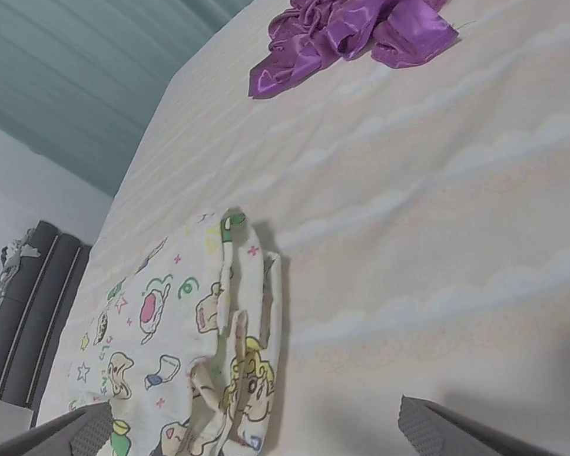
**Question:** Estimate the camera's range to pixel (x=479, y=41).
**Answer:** 20.6 cm

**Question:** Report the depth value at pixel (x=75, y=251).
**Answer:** 179.1 cm

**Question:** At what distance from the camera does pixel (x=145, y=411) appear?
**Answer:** 17.0 cm

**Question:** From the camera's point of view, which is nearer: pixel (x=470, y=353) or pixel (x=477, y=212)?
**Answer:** Pixel (x=470, y=353)

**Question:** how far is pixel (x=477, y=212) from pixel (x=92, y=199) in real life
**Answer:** 244.7 cm

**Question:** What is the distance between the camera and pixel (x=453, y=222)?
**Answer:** 15.5 cm

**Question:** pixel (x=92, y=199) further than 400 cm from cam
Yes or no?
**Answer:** No

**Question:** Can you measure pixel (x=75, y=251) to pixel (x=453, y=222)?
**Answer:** 224.0 cm

